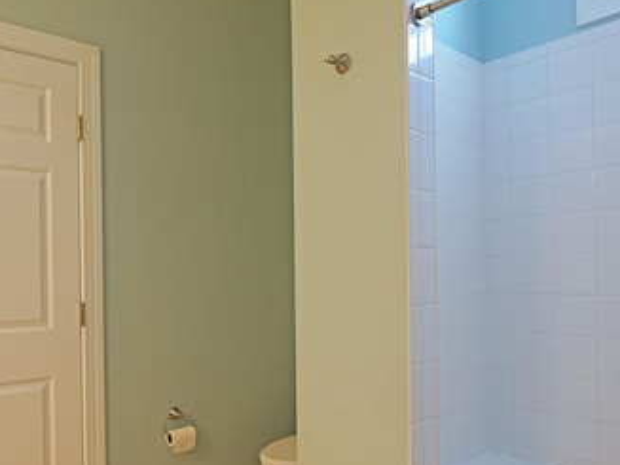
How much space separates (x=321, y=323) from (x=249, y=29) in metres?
1.58

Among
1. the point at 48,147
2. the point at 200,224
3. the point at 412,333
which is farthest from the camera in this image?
the point at 200,224

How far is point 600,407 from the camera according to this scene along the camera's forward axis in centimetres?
191

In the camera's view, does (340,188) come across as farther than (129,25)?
No

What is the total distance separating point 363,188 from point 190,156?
1037mm

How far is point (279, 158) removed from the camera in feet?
8.50

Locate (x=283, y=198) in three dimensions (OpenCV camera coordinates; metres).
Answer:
(-0.14, -0.16, 2.59)

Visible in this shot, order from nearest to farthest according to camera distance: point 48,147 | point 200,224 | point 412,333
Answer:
point 412,333
point 48,147
point 200,224

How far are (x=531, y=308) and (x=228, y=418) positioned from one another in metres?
1.34

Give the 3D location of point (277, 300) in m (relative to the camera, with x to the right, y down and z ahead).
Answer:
(-0.17, 0.34, 2.52)

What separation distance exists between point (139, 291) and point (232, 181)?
666 mm

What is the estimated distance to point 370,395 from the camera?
54.3 inches

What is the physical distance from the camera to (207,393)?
86.5 inches

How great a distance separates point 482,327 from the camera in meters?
2.20

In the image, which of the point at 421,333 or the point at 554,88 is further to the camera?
the point at 554,88

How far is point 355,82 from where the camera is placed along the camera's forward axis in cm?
147

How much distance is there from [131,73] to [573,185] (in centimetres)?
171

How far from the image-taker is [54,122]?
1.82 m

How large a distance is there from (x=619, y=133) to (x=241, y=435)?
1881mm

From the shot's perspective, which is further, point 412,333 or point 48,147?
point 48,147

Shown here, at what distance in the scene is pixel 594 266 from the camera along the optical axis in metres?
1.96

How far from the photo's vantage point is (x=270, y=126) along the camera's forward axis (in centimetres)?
256

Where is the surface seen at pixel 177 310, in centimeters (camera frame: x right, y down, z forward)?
(-56, 33, 212)
